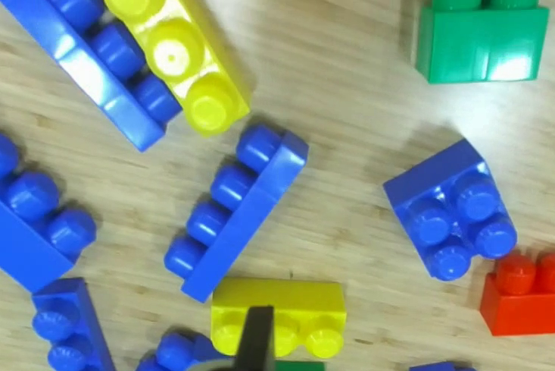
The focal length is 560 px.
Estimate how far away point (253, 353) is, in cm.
13.0
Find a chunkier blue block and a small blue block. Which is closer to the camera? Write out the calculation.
Chunkier blue block: pixel (93, 48), depth ≈ 30.5 cm
Small blue block: pixel (251, 185), depth ≈ 35.5 cm
Compare the depths: 30.5 < 35.5
Answer: chunkier blue block
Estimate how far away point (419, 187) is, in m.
0.353
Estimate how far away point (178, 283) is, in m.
0.419
